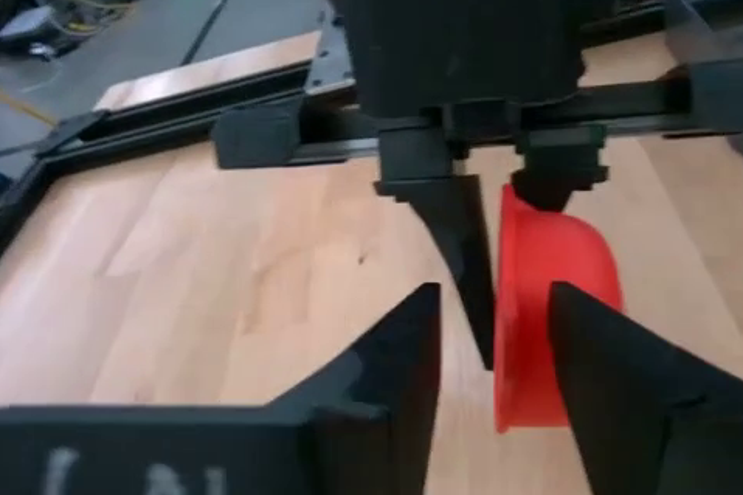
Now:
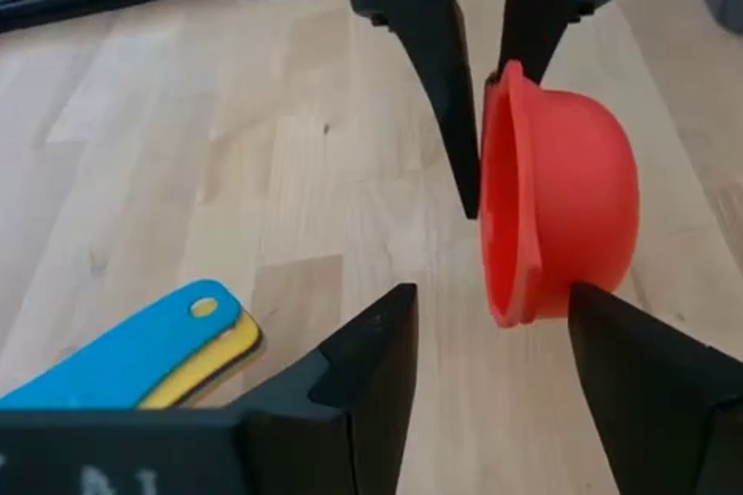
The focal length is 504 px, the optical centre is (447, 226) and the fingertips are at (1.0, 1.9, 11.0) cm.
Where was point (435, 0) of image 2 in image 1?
[447, 184]
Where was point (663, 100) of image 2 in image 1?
[684, 227]
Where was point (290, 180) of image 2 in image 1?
[326, 309]
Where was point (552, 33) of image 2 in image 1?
[558, 200]
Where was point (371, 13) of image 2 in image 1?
[393, 195]
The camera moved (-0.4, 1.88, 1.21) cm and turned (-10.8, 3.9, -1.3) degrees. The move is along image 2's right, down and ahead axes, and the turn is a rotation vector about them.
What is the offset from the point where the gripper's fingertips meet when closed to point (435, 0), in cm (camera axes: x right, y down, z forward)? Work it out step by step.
Match in image 1: (447, 184)
Lens distortion: small
With the camera's turn undone = (447, 184) rotated by (10.8, -3.9, 1.3) degrees = (414, 85)
Parallax in y = 85 − 0 = 85 px
Pixels from centre = 85 − 226 = -141 px
Depth = (focal length × move down − pixels from centre × move ahead) / parallax = (504 × 1.88 − (-141) × 1.21) / 85 = (947.52 − (-170.61)) / 85 = 1118.13 / 85 = 13.2 cm
Right of the camera = (x − centre x) × depth / focal length = (435 − 447) × 13.2 / 504 = -0.3 cm
Down from the camera = (y − centre y) × depth / focal length = (0 − 226) × 13.2 / 504 = -5.9 cm
From the fingertips = (right, down, depth) − fingertips = (-0.3, -5.9, 13.2) − (1.0, 1.9, 11.0) = (-1.3, -7.8, 2.2) cm
Between the fingers? no
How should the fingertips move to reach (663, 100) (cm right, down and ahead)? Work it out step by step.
Match in image 1: (684, 227)
Lens distortion: small
With the camera's turn undone = (684, 227) rotated by (10.8, -3.9, 1.3) degrees = (648, 137)
Parallax in y = 137 − 100 = 37 px
Pixels from centre = 137 − 226 = -89 px
Depth = (focal length × move down − pixels from centre × move ahead) / parallax = (504 × 1.88 − (-89) × 1.21) / 37 = (947.52 − (-107.69)) / 37 = 1055.21 / 37 = 28.5 cm
Right of the camera = (x − centre x) × depth / focal length = (663 − 447) × 28.5 / 504 = 12.2 cm
Down from the camera = (y − centre y) × depth / focal length = (100 − 226) × 28.5 / 504 = -7.1 cm
From the fingertips = (right, down, depth) − fingertips = (12.2, -7.1, 28.5) − (1.0, 1.9, 11.0) = (11.2, -9.0, 17.5) cm
Between the fingers? no
